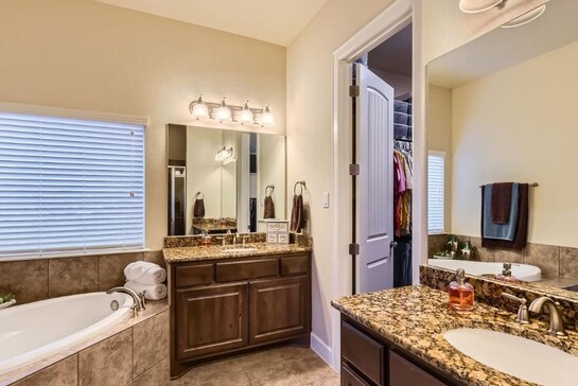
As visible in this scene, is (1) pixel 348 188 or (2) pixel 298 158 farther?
(2) pixel 298 158

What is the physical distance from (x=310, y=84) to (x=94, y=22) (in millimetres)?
1813

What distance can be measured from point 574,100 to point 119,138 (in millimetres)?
2838

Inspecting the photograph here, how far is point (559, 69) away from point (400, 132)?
2.15 m

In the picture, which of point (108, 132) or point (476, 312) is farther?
point (108, 132)

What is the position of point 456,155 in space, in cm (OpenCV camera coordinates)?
(79, -17, 145)

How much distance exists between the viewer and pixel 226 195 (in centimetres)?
293

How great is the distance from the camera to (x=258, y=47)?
3.12m

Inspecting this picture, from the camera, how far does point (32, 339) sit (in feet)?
6.71

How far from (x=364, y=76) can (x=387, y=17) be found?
554 mm

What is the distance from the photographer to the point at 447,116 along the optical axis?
149cm

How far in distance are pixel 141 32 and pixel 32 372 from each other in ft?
8.37

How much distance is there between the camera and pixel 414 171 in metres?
1.62

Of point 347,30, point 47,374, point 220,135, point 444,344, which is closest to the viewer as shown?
point 444,344

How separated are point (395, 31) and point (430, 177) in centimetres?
98

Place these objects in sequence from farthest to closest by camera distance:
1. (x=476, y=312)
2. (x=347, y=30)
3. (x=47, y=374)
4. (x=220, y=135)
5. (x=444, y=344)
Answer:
(x=220, y=135) → (x=347, y=30) → (x=47, y=374) → (x=476, y=312) → (x=444, y=344)

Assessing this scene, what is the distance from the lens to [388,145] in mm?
2635

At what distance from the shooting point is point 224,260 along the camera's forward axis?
2345 millimetres

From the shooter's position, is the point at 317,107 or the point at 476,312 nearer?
the point at 476,312

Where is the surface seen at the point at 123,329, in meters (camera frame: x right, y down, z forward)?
(-0.98, 0.81, 1.79)

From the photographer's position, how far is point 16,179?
2272 mm

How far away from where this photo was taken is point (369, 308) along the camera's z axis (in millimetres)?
1193

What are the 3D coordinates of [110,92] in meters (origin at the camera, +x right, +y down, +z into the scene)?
(-1.46, -0.82, 2.56)
